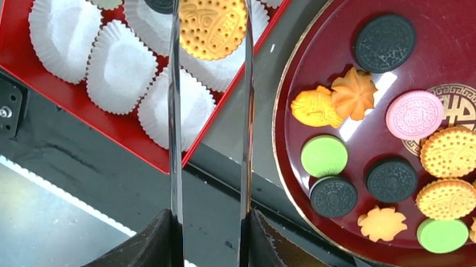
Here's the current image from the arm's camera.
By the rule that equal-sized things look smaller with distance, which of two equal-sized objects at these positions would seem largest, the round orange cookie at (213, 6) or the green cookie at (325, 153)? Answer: The round orange cookie.
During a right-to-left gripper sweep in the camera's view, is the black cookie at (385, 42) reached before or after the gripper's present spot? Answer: Before.
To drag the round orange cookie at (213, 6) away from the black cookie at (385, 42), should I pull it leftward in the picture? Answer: Yes.
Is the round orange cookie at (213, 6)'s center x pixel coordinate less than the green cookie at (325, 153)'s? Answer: Yes.
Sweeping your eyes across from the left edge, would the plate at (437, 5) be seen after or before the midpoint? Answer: After.
